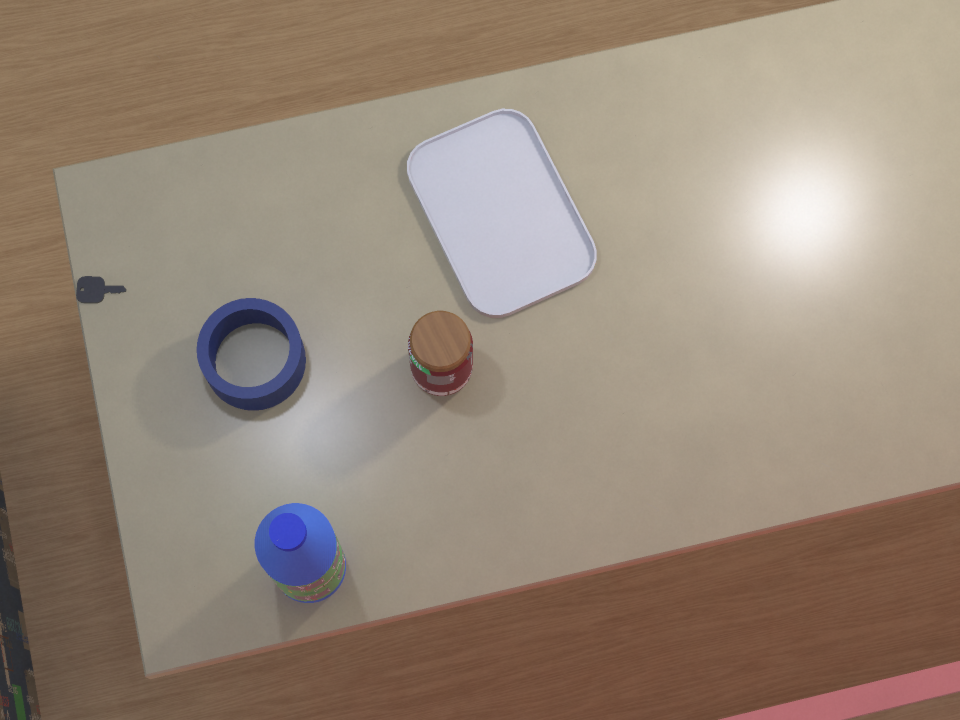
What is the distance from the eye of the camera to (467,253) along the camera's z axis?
1.646 metres

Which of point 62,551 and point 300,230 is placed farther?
point 62,551

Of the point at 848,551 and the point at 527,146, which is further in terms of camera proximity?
the point at 848,551

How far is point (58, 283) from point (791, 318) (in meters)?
1.143

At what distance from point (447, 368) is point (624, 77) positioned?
387 mm

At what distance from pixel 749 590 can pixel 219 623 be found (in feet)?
3.006

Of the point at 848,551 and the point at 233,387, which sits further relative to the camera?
the point at 848,551

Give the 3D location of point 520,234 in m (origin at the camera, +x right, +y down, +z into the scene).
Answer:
(0.040, -0.123, 1.652)

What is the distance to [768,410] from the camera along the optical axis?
63.41 inches

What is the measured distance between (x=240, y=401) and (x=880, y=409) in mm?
610

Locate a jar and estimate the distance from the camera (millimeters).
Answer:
[440, 353], 1519 millimeters

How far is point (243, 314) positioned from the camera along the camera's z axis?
1.597 m

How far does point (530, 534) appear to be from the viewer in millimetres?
1577

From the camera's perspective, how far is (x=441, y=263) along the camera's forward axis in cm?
164.7

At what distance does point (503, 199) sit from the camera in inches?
65.41

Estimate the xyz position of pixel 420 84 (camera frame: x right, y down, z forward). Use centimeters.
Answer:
(-8.6, -39.8, 242.9)

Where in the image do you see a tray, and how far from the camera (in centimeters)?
(501, 213), 165.8 centimeters

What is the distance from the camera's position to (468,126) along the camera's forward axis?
5.513ft

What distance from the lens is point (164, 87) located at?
2.425 m
